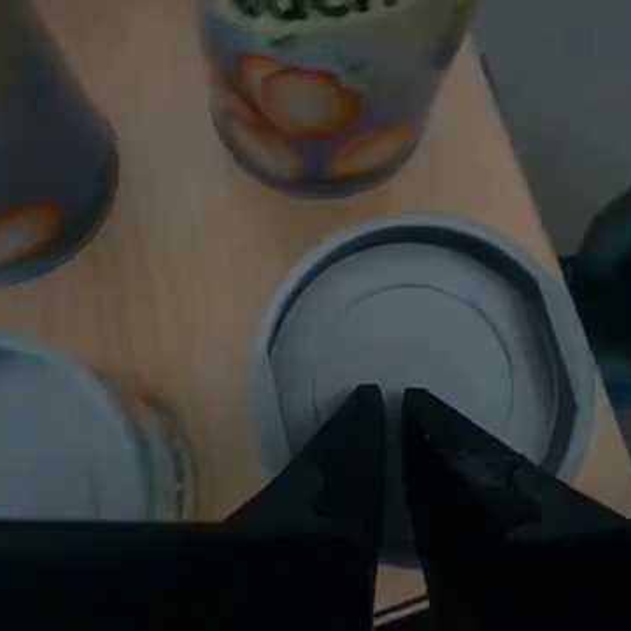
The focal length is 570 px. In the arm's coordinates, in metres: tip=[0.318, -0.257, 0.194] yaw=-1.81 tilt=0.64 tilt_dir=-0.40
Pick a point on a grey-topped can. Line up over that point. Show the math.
Grey-topped can: at (425, 342)
Going straight down, the gripper lands at: (365, 441)
Gap right in the picture ~ 0.008 m
Gap up in the picture ~ 0.018 m
Picture right, in the arm's axes = (cos(yaw), sin(yaw)) = (cos(-1.81), sin(-1.81)) = (-0.237, -0.972)
Picture up, in the arm's axes = (-sin(yaw), cos(yaw)) = (0.972, -0.237)
Move = gap right * picture right + gap up * picture up = 0.008 * (-0.237, -0.972) + 0.018 * (0.972, -0.237) = (0.016, -0.012) m
New position = tip + move = (0.318, -0.257) + (0.016, -0.012) = (0.334, -0.269) m
Distance to move = sqrt(0.016**2 + (-0.012)**2) = 0.02000 m
Lined up before the move (within 0.02 m)? 0.02000 >= 0.02, so no
